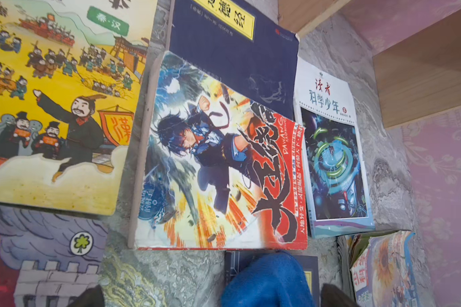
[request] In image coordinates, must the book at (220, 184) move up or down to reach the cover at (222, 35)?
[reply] up
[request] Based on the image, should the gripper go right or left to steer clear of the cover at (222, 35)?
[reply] left
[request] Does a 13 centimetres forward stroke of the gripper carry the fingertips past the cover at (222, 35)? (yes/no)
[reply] no
